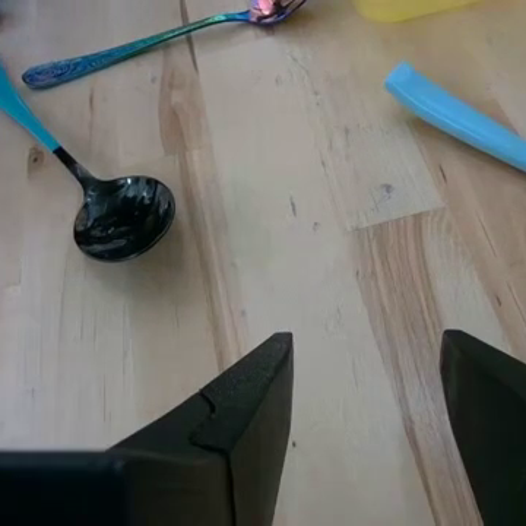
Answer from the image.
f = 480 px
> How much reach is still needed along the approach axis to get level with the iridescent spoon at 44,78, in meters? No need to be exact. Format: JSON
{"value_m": 0.17}
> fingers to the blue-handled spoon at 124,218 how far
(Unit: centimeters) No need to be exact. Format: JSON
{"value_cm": 12}
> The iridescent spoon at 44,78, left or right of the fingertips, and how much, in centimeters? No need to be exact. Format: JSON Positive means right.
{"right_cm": -16}
